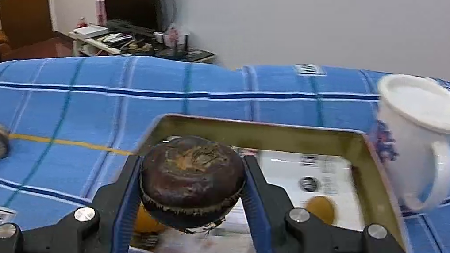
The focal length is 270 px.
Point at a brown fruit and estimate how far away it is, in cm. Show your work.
Position in the image: (192, 179)
Edge pixels: (141, 188), (244, 176)
Apparent size = √((244 − 141)² + (188 − 176)²) = 104 px
Real size ≈ 4.1 cm
Distance from the camera = focal length × real size ÷ apparent size = 270 × 4.1 ÷ 104 = 10.6 cm
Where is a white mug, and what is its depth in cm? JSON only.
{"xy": [421, 116], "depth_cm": 15.0}
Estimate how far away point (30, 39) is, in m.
3.90
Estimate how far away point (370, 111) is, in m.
0.27
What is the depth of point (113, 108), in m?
0.32
